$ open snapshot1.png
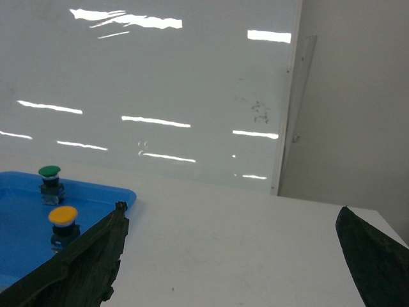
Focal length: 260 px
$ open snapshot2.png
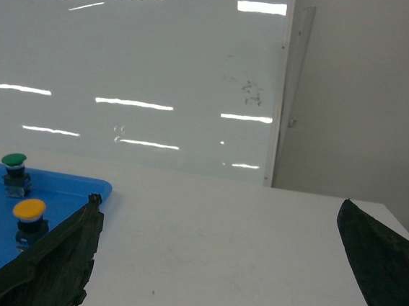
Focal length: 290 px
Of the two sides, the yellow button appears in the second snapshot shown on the left.
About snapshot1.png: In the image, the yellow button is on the left.
